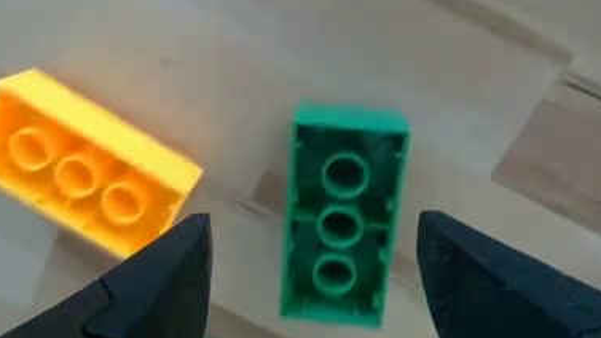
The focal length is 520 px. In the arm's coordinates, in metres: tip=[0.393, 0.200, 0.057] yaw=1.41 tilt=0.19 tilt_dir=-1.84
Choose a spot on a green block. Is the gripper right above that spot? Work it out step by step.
Green block: at (341, 236)
Going straight down, the gripper lands at: (335, 166)
Error right in the picture: about 0.003 m
Error up in the picture: about -0.022 m
Picture right, in the arm's axes = (cos(yaw), sin(yaw)) = (cos(1.41), sin(1.41)) = (0.160, 0.987)
Picture up, in the arm's axes = (-sin(yaw), cos(yaw)) = (-0.987, 0.160)
Move = error right * picture right + error up * picture up = 0.003 * (0.160, 0.987) + (-0.022) * (-0.987, 0.160) = (0.022, -0.001) m
Goal = tip + move = (0.393, 0.200) + (0.022, -0.001) = (0.415, 0.199) m
Distance to move = sqrt(0.022^2 + (-0.001)^2) = 0.022 m
Lined up (within 0.02 m)? 0.022 >= 0.02, so no
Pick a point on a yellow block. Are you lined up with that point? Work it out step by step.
Yellow block: at (78, 163)
Going straight down, the gripper lands at: (335, 166)
Error right in the picture: about -0.077 m
Error up in the picture: about -0.004 m
Picture right, in the arm's axes = (cos(yaw), sin(yaw)) = (cos(1.41), sin(1.41)) = (0.160, 0.987)
Picture up, in the arm's axes = (-sin(yaw), cos(yaw)) = (-0.987, 0.160)
Move = error right * picture right + error up * picture up = -0.077 * (0.160, 0.987) + (-0.004) * (-0.987, 0.160) = (-0.008, -0.077) m
Goal = tip + move = (0.393, 0.200) + (-0.008, -0.077) = (0.385, 0.123) m
Distance to move = sqrt((-0.008)^2 + (-0.077)^2) = 0.077 m
Lined up (within 0.02 m)? 0.077 >= 0.02, so no
